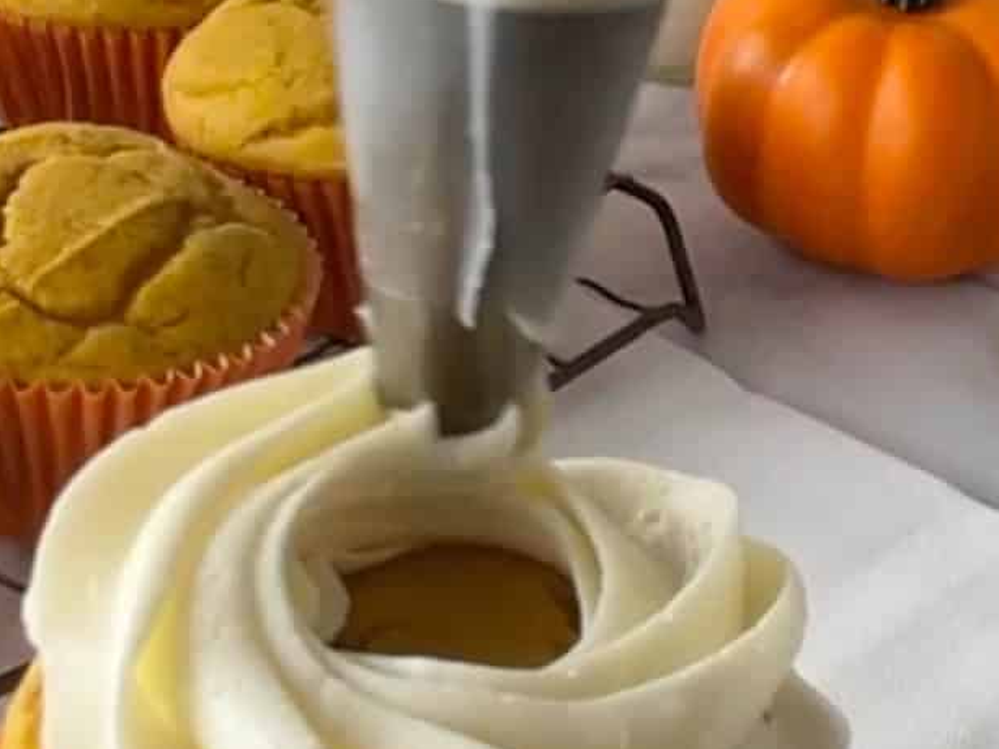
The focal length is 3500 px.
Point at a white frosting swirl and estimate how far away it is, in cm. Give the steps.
Position in the image: (415, 736)
Edge pixels: (26, 604), (843, 748)
Apparent size = sqrt((843 - 26)**2 + (748 - 604)**2) = 830 px
True size ~ 6.7 cm
Distance = focal length * true size / apparent size = 3500 * 6.7 / 830 = 28.3 cm
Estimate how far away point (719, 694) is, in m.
0.284
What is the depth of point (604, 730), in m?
0.279
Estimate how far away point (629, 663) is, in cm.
28.4
